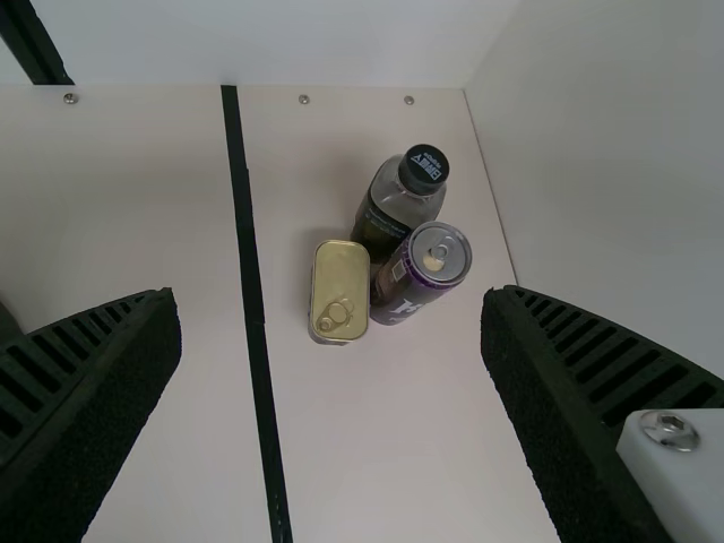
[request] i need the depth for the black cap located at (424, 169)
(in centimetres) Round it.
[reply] Roughly 36 cm.
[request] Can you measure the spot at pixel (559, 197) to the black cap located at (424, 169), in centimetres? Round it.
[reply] Roughly 19 cm.
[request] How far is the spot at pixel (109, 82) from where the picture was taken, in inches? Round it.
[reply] Roughly 19 in.
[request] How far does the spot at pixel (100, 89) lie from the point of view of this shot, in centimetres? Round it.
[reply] Roughly 49 cm.
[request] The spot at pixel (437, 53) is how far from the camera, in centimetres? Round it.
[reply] Roughly 55 cm.
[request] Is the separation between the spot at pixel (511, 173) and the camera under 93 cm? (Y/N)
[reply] Y.
